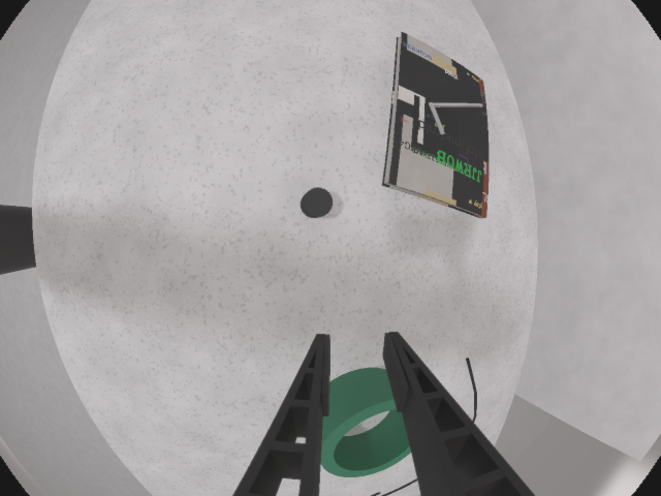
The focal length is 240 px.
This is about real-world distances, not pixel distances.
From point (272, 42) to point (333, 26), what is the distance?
6.3 centimetres

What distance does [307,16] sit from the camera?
0.500 ft

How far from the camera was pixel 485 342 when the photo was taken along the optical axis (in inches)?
9.22

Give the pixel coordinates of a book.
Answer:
[419,137]

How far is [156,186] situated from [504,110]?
1.276 ft

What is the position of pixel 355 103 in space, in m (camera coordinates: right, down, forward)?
(0.020, -0.116, 0.171)

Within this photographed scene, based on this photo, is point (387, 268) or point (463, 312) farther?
point (463, 312)

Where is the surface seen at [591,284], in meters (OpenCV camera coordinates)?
(0.507, 0.071, 0.270)

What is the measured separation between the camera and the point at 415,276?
196 mm

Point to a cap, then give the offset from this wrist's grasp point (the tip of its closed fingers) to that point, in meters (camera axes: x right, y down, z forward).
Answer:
(316, 203), offset (-0.022, -0.076, 0.042)

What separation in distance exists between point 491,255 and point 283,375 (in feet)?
0.775

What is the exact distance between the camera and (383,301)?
0.189 m

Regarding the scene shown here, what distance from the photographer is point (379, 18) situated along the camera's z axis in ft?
0.562

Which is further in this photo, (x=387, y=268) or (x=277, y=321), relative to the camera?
(x=387, y=268)

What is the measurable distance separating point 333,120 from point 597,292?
0.550 metres

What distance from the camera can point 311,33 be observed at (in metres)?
0.156

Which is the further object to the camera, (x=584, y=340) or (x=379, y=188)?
(x=584, y=340)

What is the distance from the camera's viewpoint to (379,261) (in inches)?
7.30

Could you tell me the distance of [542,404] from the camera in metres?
0.346

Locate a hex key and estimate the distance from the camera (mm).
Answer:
(436, 117), 176 mm
